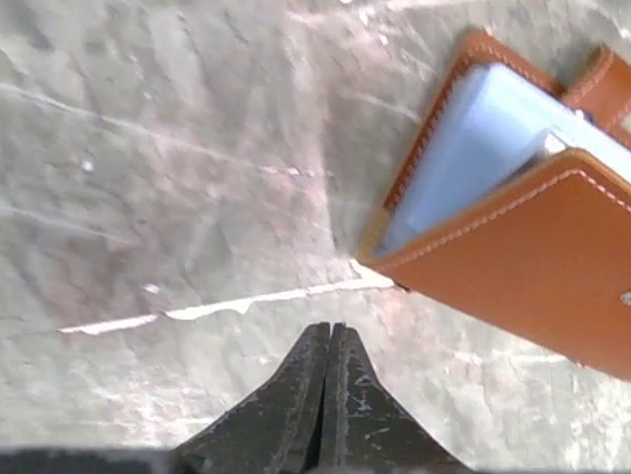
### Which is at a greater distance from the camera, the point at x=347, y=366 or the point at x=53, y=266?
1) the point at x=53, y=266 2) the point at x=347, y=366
1

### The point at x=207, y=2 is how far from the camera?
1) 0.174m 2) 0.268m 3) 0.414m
1

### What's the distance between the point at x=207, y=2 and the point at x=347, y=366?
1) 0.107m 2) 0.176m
1

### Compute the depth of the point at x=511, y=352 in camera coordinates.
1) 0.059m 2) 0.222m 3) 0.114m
2

